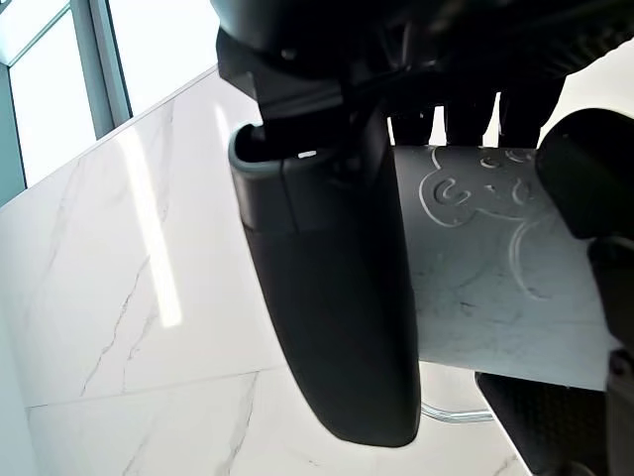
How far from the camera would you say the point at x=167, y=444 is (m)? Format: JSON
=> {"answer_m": 0.601}
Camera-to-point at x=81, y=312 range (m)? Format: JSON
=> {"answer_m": 0.716}
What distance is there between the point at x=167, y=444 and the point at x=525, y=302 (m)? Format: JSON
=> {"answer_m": 0.754}
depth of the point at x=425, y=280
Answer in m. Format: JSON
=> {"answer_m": 0.075}
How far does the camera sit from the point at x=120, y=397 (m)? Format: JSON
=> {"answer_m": 0.658}
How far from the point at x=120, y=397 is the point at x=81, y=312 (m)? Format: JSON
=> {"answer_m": 0.225}
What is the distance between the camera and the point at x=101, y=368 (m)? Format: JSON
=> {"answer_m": 0.683}
